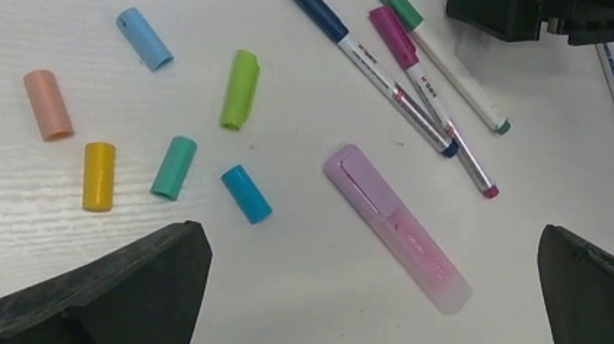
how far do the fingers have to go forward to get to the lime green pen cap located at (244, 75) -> 14.6 cm
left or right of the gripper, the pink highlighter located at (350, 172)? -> left
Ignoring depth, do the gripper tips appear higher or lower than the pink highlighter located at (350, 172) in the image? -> lower
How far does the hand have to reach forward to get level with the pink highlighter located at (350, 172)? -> 11.5 cm
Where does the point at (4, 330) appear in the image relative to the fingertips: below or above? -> below
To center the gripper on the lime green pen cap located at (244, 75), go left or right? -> left
